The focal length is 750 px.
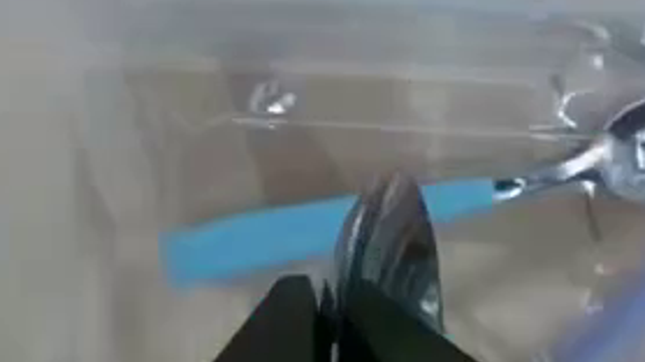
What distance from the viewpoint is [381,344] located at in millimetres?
85

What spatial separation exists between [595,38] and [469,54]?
0.117ft

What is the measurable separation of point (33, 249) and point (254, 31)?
9.5 centimetres

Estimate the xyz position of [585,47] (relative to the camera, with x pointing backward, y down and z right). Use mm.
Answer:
(-223, -38, 75)

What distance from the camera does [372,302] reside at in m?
0.10

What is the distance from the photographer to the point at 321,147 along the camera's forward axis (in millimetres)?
222

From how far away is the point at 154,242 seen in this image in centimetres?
22.2

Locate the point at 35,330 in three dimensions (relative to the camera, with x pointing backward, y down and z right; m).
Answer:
(-0.235, 0.048, -0.092)

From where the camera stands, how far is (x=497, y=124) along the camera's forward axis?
22.5 cm

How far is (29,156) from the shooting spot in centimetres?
22.5

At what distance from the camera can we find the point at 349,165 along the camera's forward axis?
0.730 feet

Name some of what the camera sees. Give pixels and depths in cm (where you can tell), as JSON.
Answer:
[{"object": "silver spoon", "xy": [386, 244]}, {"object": "blue-handled spoon", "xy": [548, 182], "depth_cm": 22.3}]

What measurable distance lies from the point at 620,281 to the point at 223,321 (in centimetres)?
11.4

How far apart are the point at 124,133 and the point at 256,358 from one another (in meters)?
0.16

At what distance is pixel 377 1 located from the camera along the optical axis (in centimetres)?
21.9
